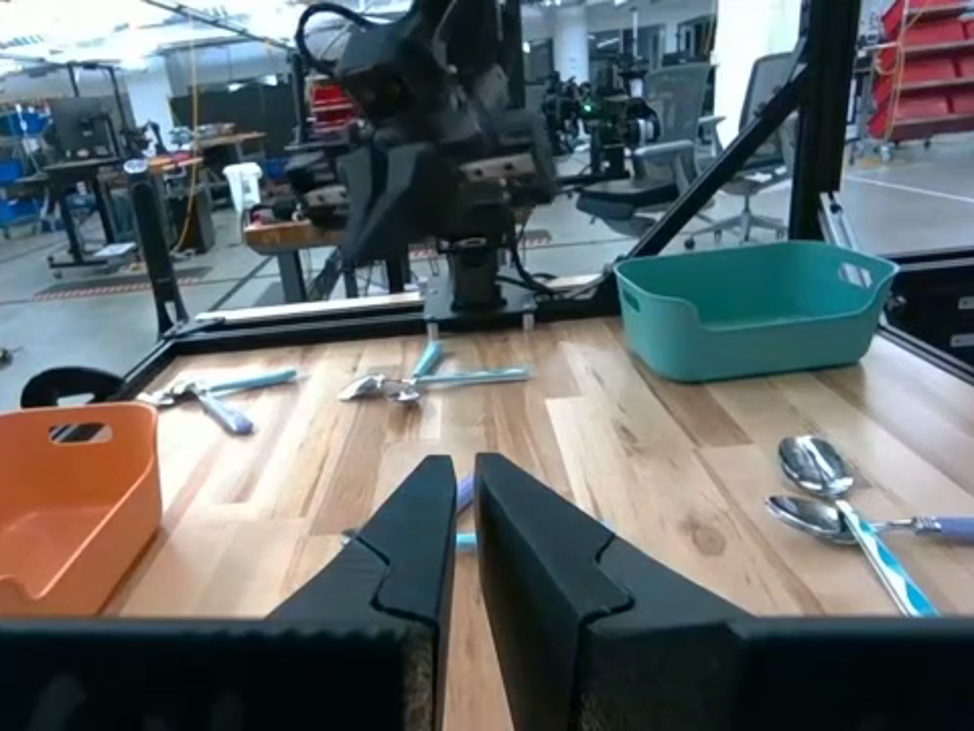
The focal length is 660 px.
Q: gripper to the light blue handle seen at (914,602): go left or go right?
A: right
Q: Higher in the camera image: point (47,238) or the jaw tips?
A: point (47,238)
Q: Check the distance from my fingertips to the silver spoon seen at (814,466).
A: 0.370 m
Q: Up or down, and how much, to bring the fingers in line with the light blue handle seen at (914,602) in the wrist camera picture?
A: 0.144 m down
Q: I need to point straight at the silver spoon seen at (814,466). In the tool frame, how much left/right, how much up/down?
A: 0.233 m right / 0.133 m down
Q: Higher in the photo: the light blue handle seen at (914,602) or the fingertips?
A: the fingertips
